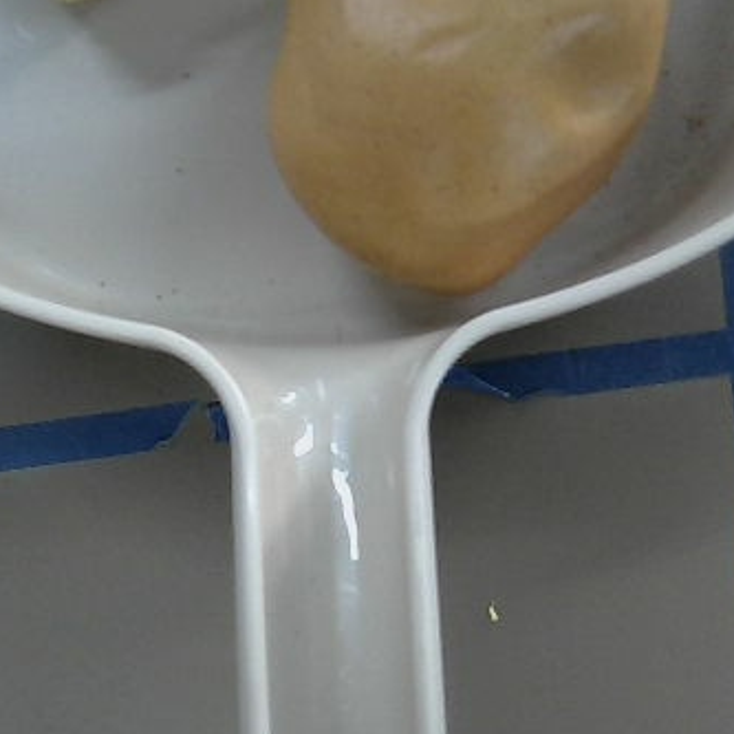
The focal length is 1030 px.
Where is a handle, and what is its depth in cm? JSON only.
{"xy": [336, 556], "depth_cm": 14.3}
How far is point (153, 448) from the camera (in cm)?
23.2
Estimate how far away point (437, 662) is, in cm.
13.5
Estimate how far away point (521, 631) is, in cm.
23.3
